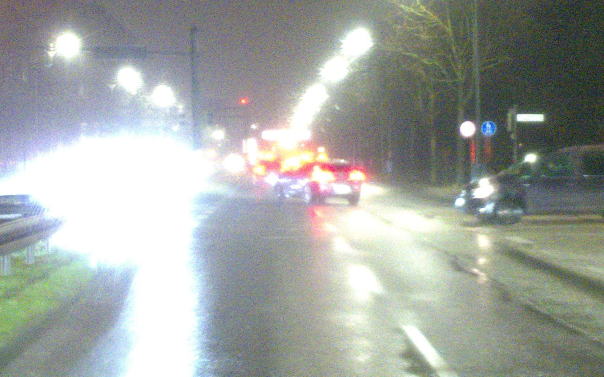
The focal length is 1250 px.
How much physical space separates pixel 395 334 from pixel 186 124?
3152cm

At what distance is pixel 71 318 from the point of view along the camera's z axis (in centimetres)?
1157

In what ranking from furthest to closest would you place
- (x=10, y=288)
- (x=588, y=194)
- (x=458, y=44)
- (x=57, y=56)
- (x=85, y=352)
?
(x=458, y=44), (x=57, y=56), (x=588, y=194), (x=10, y=288), (x=85, y=352)

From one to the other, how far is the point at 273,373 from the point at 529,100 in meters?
37.9

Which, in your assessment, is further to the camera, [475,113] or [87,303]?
[475,113]

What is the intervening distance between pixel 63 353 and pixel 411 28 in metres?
48.1

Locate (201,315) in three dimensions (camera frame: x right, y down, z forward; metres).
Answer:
(-1.02, 1.27, 12.57)

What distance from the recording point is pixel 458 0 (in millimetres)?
58007

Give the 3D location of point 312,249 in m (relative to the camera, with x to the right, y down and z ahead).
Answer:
(0.17, 1.01, 20.69)

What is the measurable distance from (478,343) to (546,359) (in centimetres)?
104

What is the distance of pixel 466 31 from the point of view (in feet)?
191

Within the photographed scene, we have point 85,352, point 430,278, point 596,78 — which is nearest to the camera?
point 85,352

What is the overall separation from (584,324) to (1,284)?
5850 millimetres

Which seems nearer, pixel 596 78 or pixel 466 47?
pixel 466 47

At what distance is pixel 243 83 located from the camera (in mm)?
42179

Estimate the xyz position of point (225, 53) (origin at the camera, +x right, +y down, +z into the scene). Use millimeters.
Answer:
(-2588, -4528, 42073)

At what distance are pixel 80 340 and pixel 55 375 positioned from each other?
5.75 feet

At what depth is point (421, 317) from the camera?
12.4 m

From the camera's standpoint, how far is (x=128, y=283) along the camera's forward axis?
15.4m

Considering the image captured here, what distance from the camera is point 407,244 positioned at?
22.0 m

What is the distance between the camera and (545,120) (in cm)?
4603

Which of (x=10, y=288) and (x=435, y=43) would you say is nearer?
(x=10, y=288)

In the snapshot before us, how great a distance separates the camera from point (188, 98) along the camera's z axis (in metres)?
42.0
